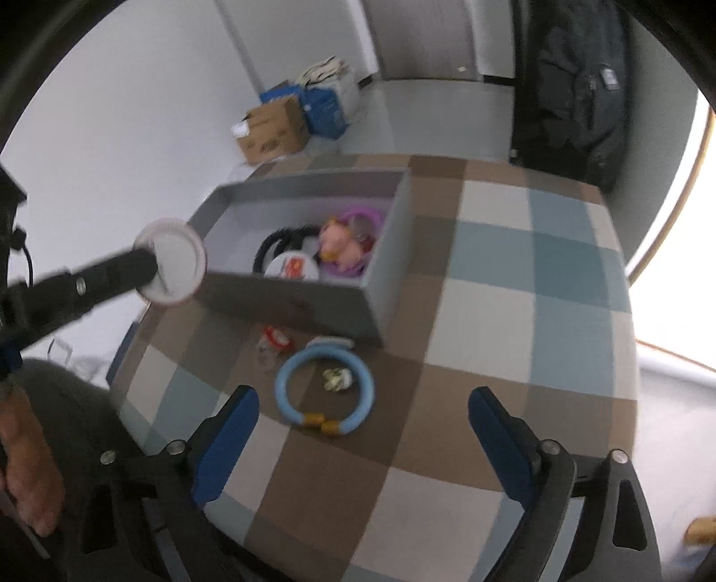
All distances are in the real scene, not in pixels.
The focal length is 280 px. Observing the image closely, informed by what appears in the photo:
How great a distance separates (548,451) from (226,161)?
130.8cm

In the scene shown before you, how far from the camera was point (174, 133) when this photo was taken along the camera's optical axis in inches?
27.24

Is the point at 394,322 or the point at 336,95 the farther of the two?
the point at 336,95

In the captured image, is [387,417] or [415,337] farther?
[415,337]

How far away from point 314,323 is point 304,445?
74mm

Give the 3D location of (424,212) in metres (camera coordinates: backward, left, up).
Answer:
(-0.221, -0.051, 0.084)

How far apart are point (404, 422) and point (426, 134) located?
1.336 m

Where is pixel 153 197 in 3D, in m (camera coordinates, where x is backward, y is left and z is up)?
(-0.727, 0.775, 0.417)

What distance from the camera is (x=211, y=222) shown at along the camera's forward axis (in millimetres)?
219

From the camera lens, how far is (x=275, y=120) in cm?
84.6

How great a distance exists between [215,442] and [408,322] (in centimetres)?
13.1

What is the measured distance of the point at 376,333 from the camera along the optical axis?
0.493 ft

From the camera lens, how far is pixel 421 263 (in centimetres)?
19.4

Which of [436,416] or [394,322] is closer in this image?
[436,416]

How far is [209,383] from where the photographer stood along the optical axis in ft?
0.590

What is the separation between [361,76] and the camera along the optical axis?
1683 millimetres

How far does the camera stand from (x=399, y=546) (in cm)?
10.4
